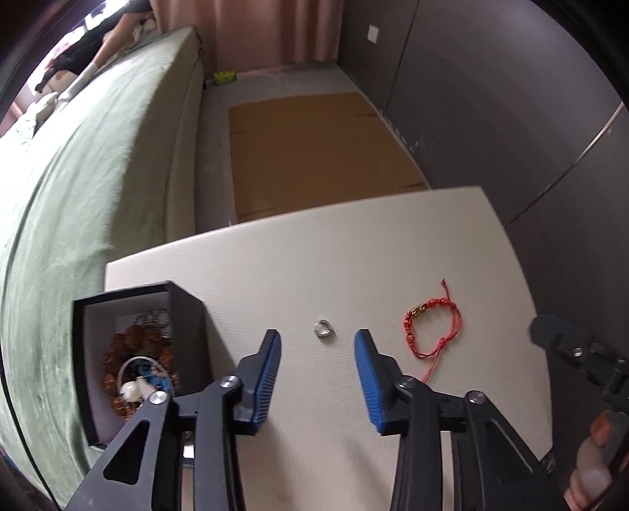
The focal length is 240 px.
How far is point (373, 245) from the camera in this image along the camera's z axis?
206 mm

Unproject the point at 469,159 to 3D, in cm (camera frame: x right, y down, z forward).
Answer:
(46.1, -34.3, 56.4)

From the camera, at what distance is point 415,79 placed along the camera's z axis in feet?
2.035

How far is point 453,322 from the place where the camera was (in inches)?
7.34

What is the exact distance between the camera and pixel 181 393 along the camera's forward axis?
10.6 centimetres

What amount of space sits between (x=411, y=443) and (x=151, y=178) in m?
0.478

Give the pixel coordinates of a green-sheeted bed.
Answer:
[98, 177]

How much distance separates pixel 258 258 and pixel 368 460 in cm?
18.8

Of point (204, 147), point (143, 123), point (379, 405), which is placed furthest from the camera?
point (204, 147)

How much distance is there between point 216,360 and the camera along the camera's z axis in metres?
0.167

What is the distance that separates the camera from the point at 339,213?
214mm

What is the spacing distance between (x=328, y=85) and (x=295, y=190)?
78.6 centimetres

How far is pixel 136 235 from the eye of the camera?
266mm

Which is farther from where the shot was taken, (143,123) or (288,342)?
(143,123)

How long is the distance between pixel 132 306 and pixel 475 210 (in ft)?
1.131

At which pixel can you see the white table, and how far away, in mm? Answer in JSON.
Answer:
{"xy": [275, 252], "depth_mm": 199}

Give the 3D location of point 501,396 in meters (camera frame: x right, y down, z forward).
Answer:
(0.180, 0.120, 0.162)

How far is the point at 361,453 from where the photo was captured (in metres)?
0.147

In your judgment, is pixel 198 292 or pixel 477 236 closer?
pixel 198 292
